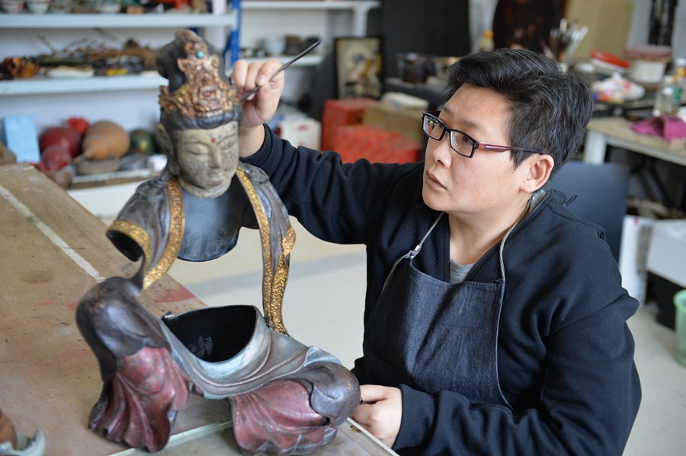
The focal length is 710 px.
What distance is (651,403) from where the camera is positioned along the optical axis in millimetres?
2412

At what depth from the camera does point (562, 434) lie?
44.9 inches

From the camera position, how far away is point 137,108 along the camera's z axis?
430cm

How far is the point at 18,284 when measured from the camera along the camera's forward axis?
1373mm

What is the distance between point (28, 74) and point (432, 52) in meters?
2.76

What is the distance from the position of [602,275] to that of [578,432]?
258 millimetres

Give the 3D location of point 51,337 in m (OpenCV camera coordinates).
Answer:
(-0.49, 0.19, 1.20)

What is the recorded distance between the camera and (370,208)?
1.46 metres

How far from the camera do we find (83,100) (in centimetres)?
407

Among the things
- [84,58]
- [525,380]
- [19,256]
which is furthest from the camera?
[84,58]

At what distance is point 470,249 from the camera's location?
1312 mm

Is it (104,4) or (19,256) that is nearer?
(19,256)

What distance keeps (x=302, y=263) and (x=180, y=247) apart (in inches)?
91.6

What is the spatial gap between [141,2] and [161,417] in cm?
325

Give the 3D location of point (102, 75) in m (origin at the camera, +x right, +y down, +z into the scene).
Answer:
(-1.22, -0.77, 3.59)

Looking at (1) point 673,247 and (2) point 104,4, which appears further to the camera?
(2) point 104,4

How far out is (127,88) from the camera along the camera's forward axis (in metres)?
3.89

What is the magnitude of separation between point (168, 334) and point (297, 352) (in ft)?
0.67

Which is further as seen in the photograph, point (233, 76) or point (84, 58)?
point (84, 58)

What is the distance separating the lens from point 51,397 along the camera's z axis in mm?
1047

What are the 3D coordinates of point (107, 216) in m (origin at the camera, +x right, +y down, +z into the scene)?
(-1.21, -0.06, 3.63)

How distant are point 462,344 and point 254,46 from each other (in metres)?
3.91

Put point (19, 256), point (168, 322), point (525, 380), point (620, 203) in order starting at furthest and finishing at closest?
point (620, 203) → point (19, 256) → point (525, 380) → point (168, 322)
